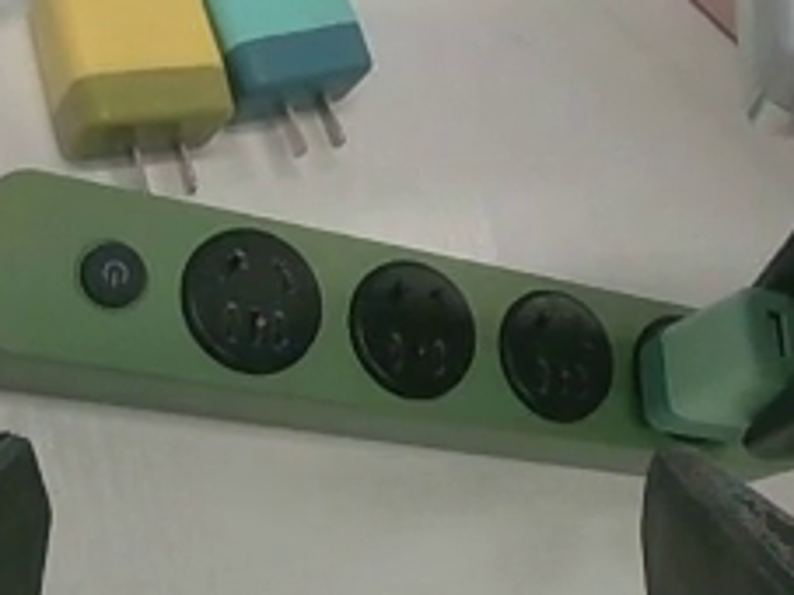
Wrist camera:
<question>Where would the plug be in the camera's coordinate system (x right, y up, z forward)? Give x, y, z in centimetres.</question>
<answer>[8.7, -1.7, 36.3]</answer>
